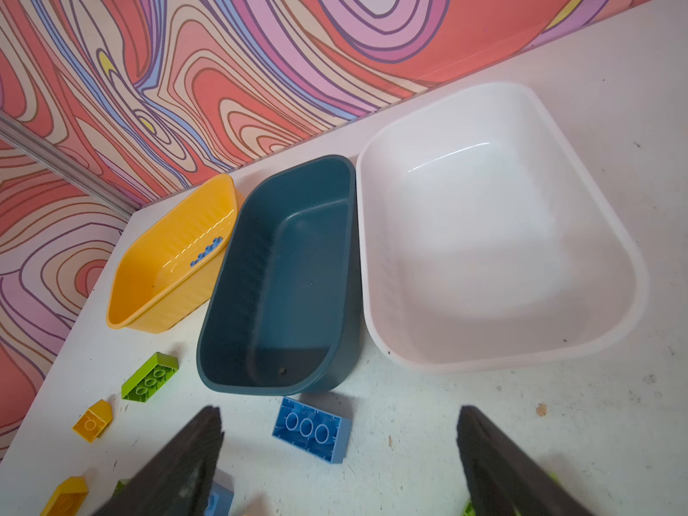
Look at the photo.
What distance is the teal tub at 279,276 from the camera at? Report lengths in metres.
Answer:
It's 0.370 metres away.
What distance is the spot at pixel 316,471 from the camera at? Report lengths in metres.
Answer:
It's 0.247 metres away.
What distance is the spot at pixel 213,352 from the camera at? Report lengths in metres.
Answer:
It's 0.291 metres away.
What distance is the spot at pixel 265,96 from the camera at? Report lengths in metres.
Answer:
It's 0.488 metres away.
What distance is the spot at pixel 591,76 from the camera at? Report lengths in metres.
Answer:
It's 0.308 metres away.
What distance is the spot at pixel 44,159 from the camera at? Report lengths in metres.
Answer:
It's 0.614 metres away.
